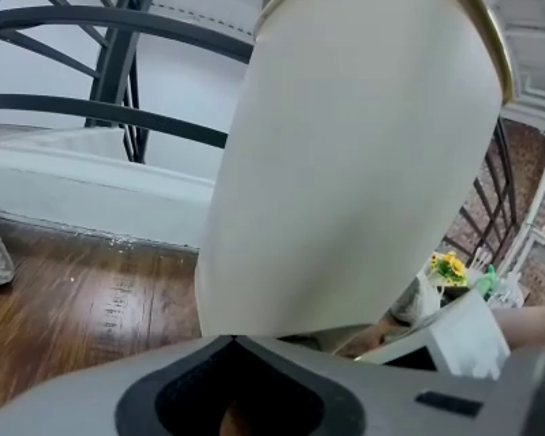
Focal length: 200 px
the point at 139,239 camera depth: 31.7 cm
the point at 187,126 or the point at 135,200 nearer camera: the point at 135,200
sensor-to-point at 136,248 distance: 29.7 cm
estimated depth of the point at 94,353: 12.7 cm
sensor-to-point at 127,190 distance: 28.7 cm
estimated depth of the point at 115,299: 19.5 cm
